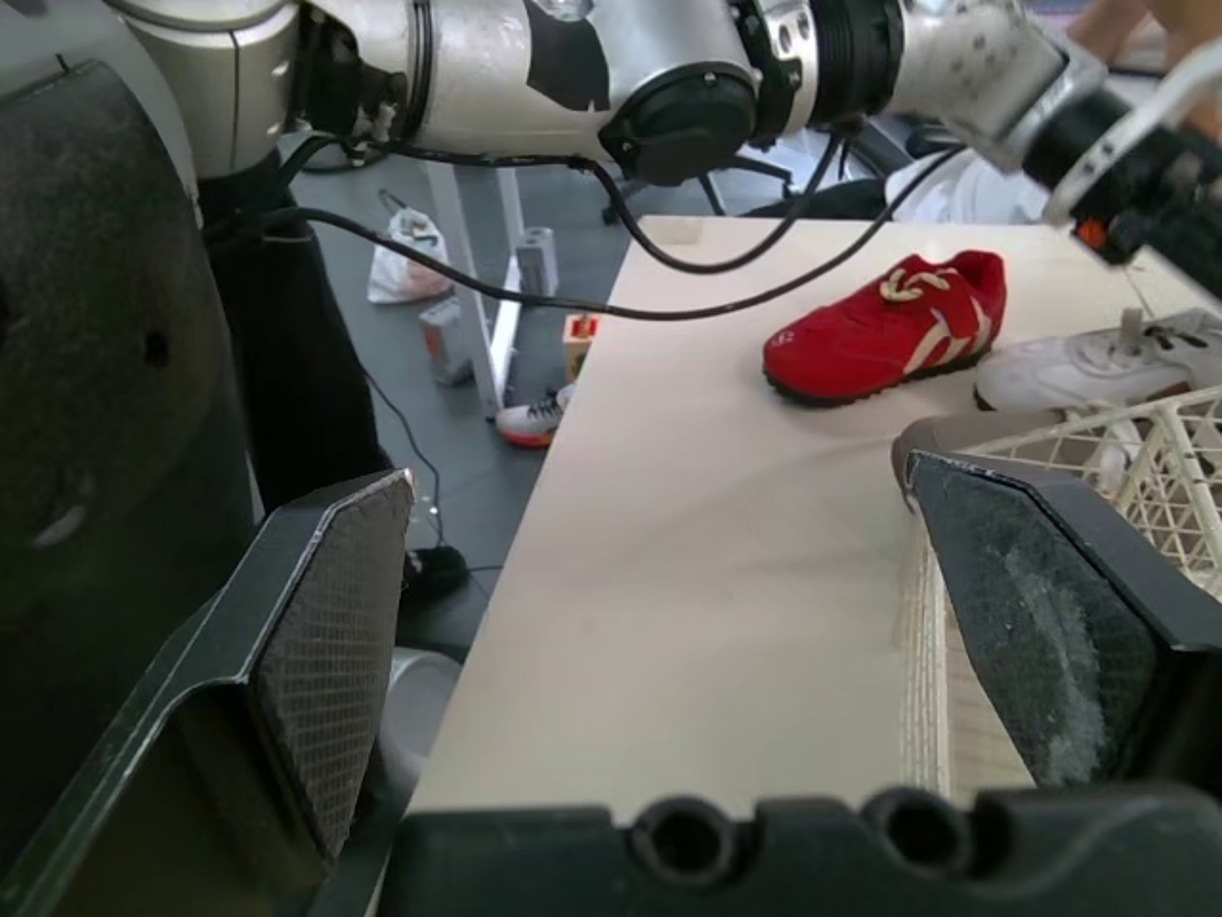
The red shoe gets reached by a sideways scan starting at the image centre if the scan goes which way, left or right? right
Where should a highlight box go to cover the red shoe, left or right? right
